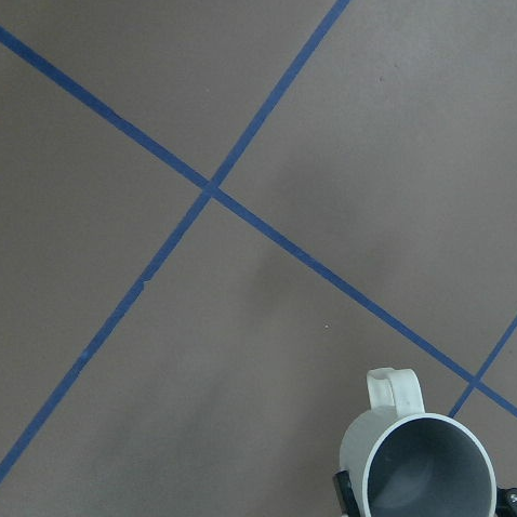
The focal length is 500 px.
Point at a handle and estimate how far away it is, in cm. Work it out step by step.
Pixel: (393, 387)
Edge pixels: (369, 397), (419, 387)
Apparent size = √((419 − 369)² + (397 − 387)²) = 51 px
Real size ≈ 3.4 cm
Depth = focal length × real size / apparent size = 500 × 3.4 / 51 = 33.3 cm
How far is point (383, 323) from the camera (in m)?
0.55
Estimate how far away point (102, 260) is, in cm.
43.7
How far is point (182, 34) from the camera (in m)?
0.42
